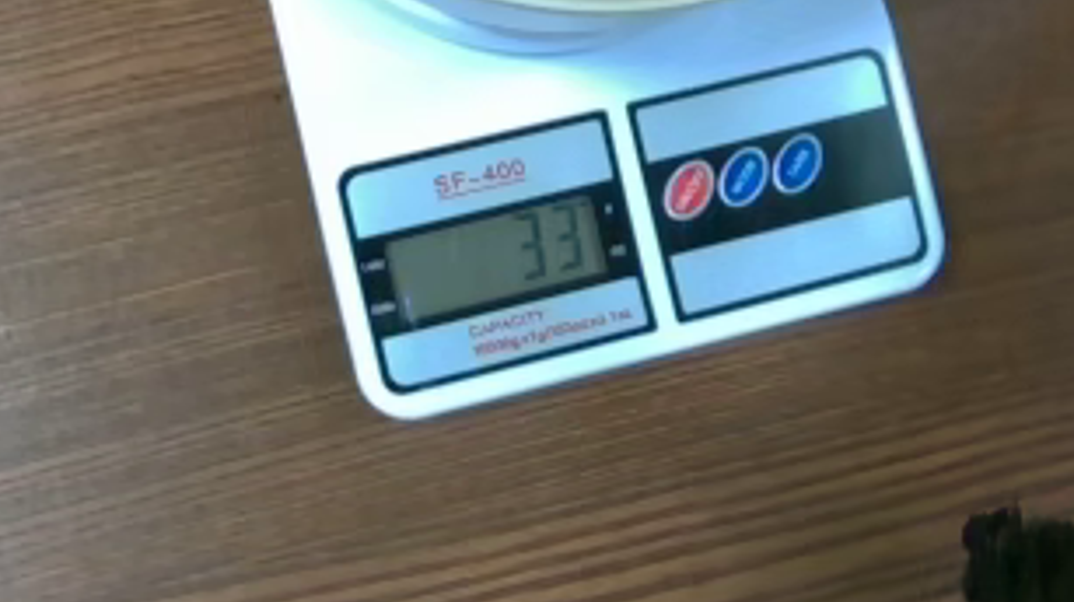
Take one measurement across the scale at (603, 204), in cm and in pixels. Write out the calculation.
Actual size ≈ 15.1 cm
Opposite edges: (305, 152), (888, 15)
Size in pixels = √((888 - 305)² + (152 - 15)²) = 599 px
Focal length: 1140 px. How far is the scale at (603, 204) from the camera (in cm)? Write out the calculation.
Depth = focal length × actual size / size in pixels = 1140 × 15.1 / 599 = 28.7 cm
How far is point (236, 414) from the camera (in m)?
0.283
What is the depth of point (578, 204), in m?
0.278
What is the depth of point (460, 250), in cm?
27.4
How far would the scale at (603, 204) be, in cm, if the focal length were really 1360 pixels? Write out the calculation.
Depth = focal length × actual size / size in pixels = 1360 × 15.1 / 599 = 34.3 cm
